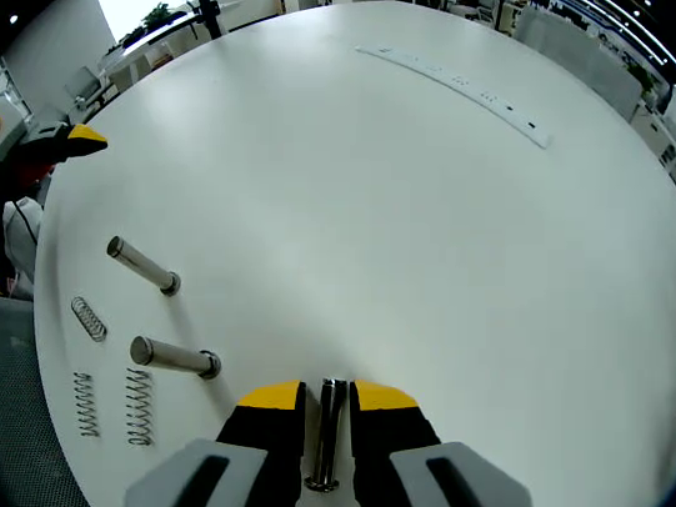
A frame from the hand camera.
[request] I'd like the distance from the camera to the surface at (384, 336). I need it in inches. Tell me briefly.
[reply] Estimated at 5 in.
[request] Checking: how far is the surface at (406, 331) from my camera right now? I need it in inches. Answer in a sentence.
[reply] I'd estimate 5 in.
[request] Given 3 in, is the surface at (318, 280) nearer the camera than that? Answer yes or no.
[reply] No
[request] What is the distance between the camera and the surface at (466, 131)? I need it in inches. Tell me briefly.
[reply] Roughly 8 in.
[request] Please tell me the depth of the surface at (338, 236) as seen from the camera. I need it in inches. Tell me briefly.
[reply] About 6 in.
[request] Measure how far the surface at (546, 291) and the surface at (406, 331) are from each other. I need it in inches. Tell me briefly.
[reply] About 4 in apart.
[request] Estimate the distance from the camera to the surface at (527, 380). I need it in inches. Tell me briefly.
[reply] Maybe 4 in.
[request] What's the 3D distance the surface at (318, 280) to the surface at (384, 336)? I need it in inches. Answer in a sentence.
[reply] The distance is about 2 in.
